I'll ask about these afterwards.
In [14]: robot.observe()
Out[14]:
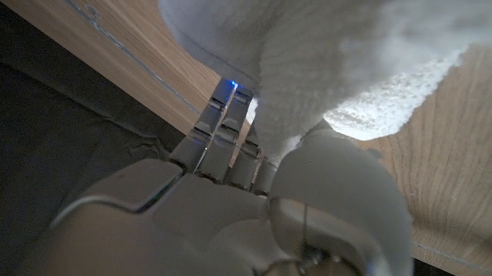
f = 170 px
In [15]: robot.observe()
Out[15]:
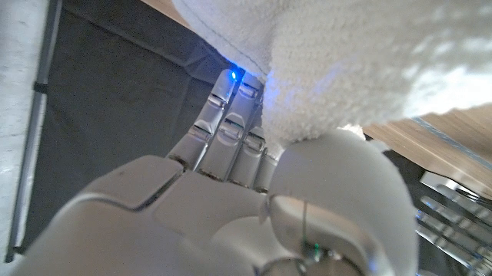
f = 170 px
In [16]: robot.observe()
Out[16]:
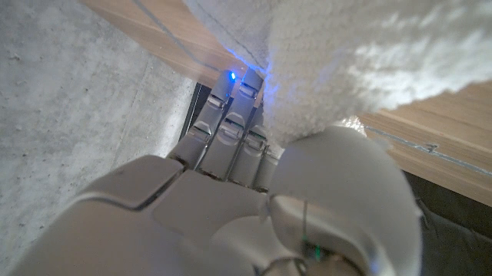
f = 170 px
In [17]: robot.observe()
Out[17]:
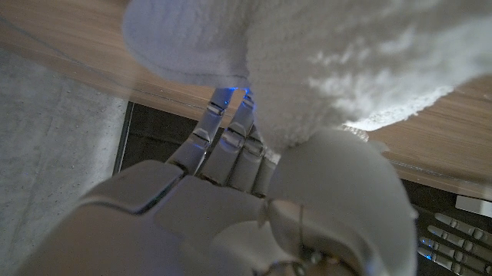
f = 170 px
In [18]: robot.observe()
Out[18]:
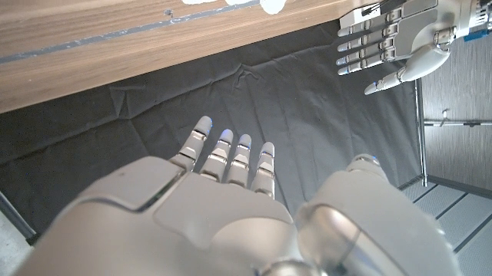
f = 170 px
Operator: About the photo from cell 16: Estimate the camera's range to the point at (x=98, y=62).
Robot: ~396mm
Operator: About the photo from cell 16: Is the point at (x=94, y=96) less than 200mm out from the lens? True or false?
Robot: false
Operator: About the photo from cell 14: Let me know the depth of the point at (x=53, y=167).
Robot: ~384mm
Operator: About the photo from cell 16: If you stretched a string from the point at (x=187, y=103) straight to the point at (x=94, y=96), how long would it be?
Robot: ~337mm
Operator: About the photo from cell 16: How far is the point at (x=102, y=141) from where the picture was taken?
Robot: ~475mm
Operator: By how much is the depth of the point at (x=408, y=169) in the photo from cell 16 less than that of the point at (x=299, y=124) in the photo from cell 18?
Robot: 247mm
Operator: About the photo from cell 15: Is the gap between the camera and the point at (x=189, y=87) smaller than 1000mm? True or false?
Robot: true
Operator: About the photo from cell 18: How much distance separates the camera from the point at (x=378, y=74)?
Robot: ~771mm
